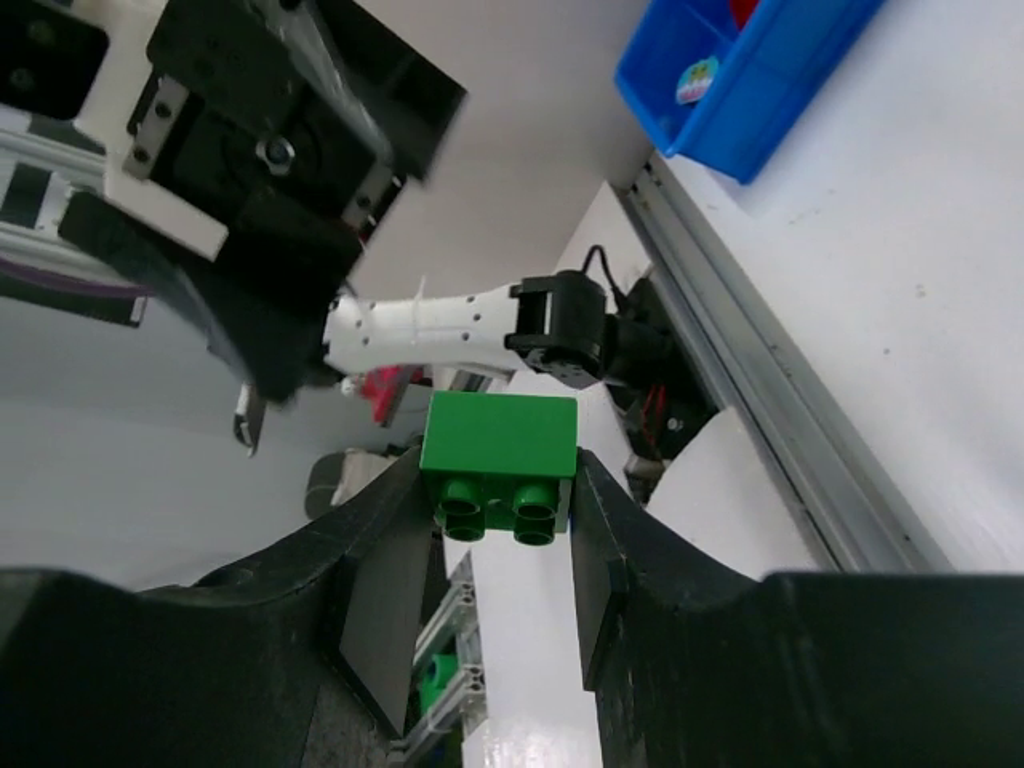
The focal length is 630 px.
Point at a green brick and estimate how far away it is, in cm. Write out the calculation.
Location: (500, 452)
Edge pixels: (421, 463), (574, 473)
Size in the image = √((574 − 421)² + (473 − 463)²) = 153 px
True size ≈ 3.0 cm
Distance = focal length × true size ÷ size in the image = 630 × 3.0 ÷ 153 = 12.4 cm
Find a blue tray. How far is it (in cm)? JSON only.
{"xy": [776, 63], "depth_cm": 46.8}
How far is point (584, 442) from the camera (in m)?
0.700
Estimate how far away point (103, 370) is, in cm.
250.1
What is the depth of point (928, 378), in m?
0.356
